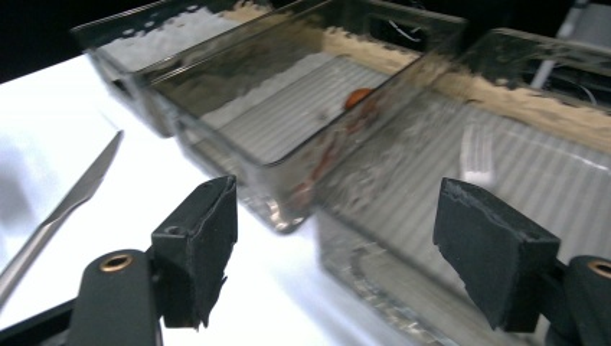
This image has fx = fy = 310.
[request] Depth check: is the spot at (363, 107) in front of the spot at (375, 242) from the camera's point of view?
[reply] No
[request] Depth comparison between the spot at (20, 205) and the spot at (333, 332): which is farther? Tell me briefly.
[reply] The spot at (20, 205), by depth.
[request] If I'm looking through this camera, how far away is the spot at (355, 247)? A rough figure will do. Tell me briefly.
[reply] 16 centimetres from the camera.
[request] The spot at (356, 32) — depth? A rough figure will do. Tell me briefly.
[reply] Depth: 39 centimetres.
